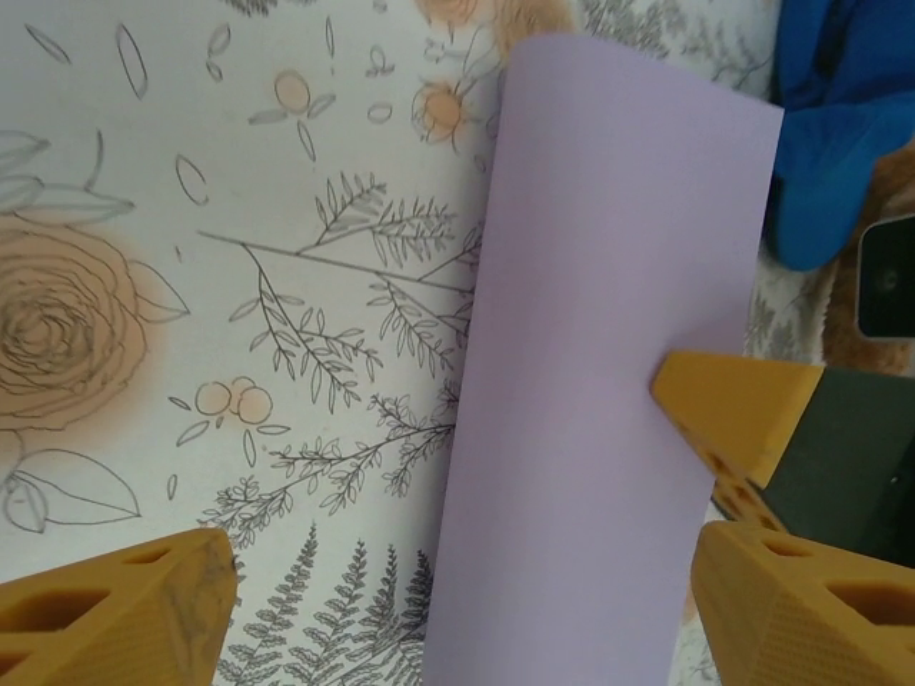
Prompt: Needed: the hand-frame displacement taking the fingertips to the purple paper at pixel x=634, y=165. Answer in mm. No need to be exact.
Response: right: 47 mm / up: 50 mm / forward: 92 mm

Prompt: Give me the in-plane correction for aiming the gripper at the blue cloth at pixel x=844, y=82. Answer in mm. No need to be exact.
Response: right: 210 mm / up: 70 mm

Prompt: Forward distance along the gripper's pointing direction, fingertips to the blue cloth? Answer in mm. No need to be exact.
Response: 269 mm

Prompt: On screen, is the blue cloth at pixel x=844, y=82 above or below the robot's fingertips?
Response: above

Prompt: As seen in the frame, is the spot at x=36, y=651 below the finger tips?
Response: yes

